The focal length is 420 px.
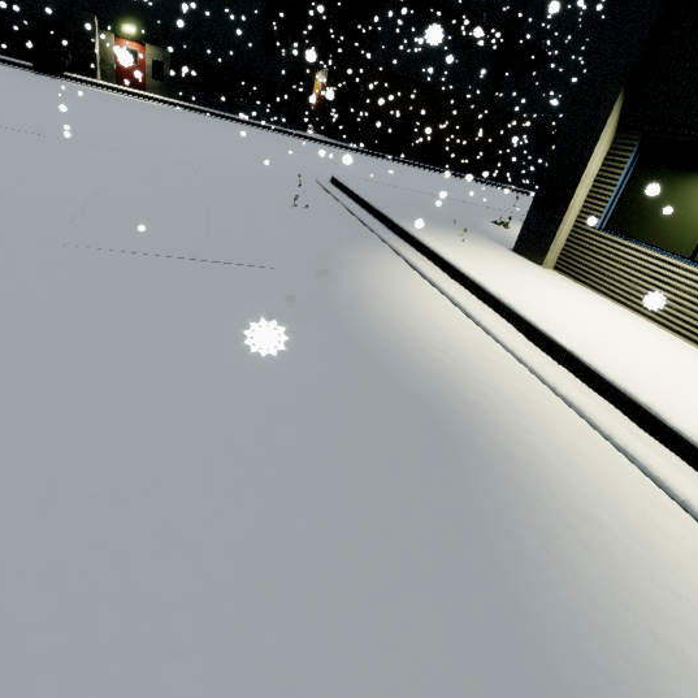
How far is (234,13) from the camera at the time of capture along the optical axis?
77.4 ft

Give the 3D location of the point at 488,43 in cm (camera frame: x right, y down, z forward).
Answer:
(975, -2132, 2818)

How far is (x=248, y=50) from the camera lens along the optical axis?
24.6 meters

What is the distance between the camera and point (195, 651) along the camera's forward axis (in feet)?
4.82

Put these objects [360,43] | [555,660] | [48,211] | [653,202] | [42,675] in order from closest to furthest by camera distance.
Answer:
[42,675], [555,660], [48,211], [653,202], [360,43]

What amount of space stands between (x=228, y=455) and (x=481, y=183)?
32448 mm

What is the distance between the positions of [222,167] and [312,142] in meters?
17.6

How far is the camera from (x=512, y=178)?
34.4 meters

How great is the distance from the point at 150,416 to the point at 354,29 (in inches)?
1494

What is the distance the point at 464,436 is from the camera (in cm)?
287

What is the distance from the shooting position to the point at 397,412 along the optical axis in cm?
292

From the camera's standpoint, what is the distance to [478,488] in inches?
96.7

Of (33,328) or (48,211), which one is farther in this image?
(48,211)

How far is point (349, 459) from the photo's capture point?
7.94ft

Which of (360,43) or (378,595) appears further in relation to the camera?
(360,43)

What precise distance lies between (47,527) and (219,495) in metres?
0.65

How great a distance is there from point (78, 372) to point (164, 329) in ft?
2.40

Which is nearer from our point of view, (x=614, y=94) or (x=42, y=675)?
(x=42, y=675)

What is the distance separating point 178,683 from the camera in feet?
4.55

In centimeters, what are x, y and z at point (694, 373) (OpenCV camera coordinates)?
(369, 26, 426)

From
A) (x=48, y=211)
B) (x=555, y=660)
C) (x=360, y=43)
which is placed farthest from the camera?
(x=360, y=43)

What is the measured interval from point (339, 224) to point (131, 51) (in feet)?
79.4

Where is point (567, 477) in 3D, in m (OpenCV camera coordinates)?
(1.45, 0.85, 2.70)
